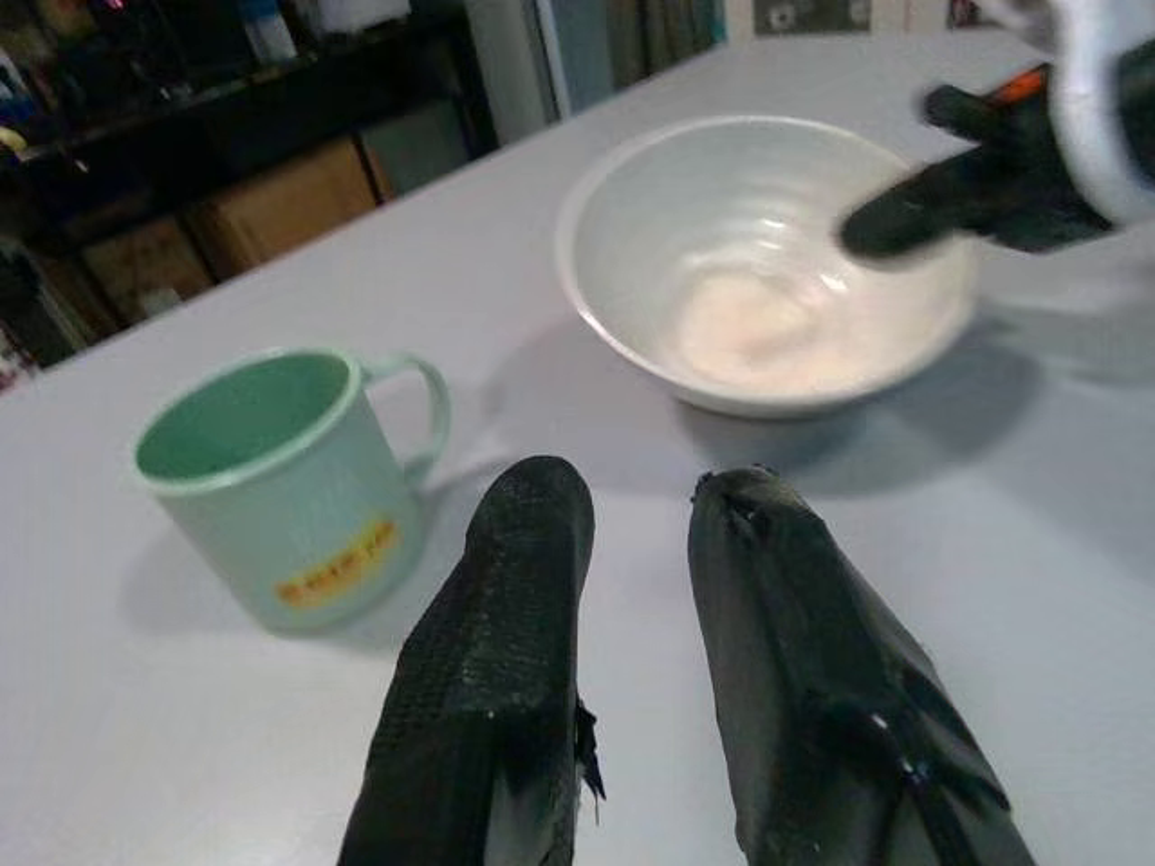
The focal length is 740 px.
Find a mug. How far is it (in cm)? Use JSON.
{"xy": [287, 480], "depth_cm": 23.8}
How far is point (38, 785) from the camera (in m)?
0.246
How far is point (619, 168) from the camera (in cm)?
32.2
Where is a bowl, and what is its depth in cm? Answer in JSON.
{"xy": [758, 269], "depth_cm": 35.0}
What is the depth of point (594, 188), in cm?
31.6
